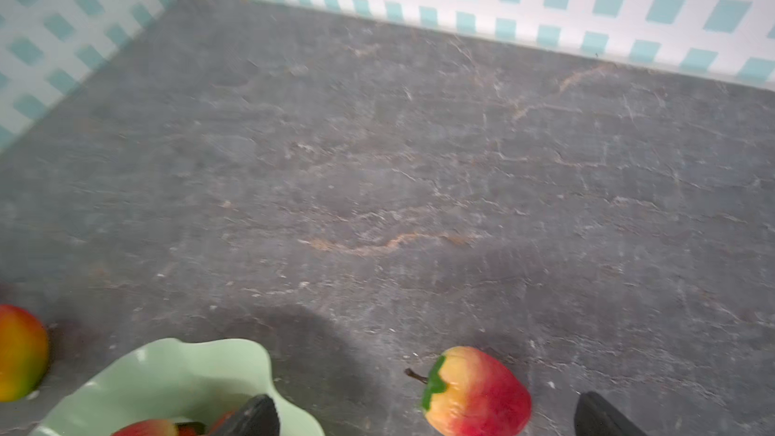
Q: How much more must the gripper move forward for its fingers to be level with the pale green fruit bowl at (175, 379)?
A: About 4.1 in along the axis.
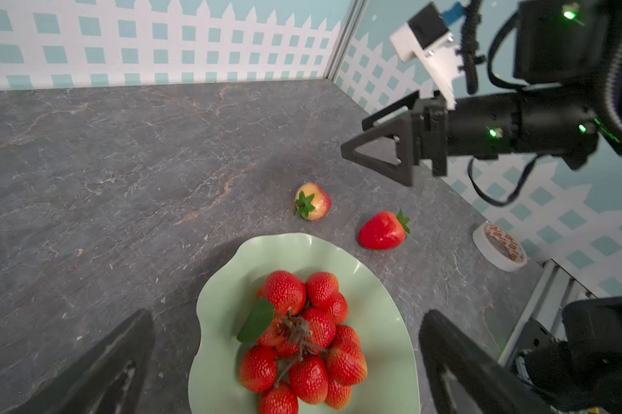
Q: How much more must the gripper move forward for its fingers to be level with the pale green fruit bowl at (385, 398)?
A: About 3.2 in along the axis.
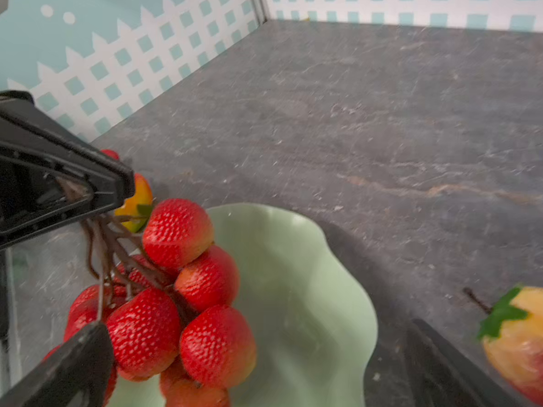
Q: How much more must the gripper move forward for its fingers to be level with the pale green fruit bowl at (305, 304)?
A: About 4.2 in along the axis.
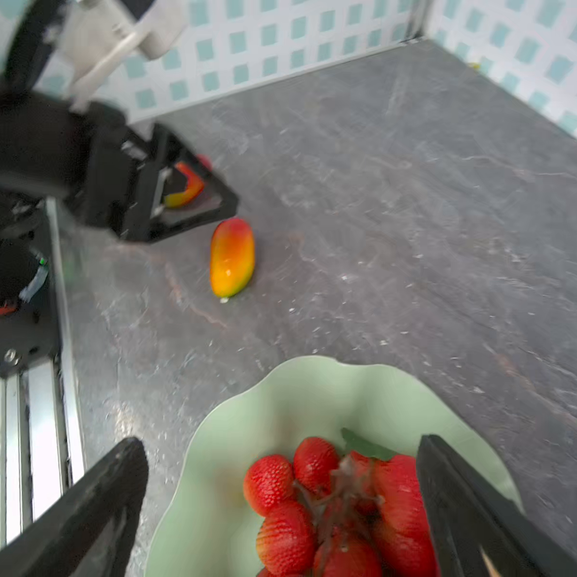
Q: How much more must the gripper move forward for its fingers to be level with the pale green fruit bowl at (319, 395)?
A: About 5.1 in along the axis.
